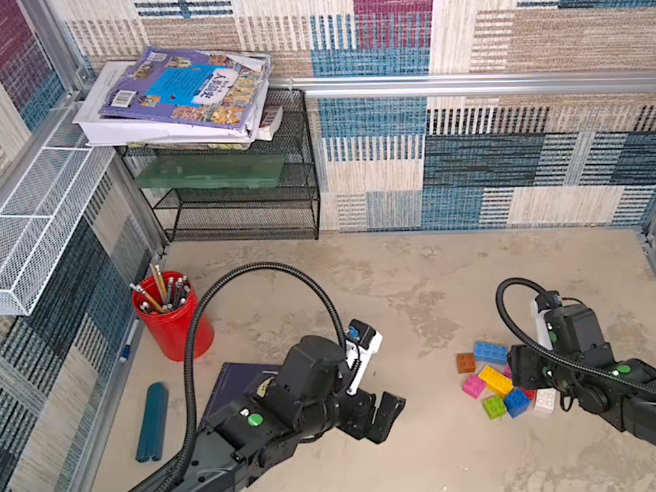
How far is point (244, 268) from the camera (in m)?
0.622
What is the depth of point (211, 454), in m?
0.514
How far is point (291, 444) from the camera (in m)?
0.569
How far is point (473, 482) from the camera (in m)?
0.869
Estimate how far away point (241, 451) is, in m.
0.521
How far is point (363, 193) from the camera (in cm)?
118.8
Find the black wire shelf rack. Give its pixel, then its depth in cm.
(269, 186), 96.2 cm
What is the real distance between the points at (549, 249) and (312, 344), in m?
0.770
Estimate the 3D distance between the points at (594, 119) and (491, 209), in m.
0.296
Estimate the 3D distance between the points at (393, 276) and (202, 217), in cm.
47.0
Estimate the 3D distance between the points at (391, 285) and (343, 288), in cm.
10.8
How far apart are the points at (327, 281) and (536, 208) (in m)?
0.526
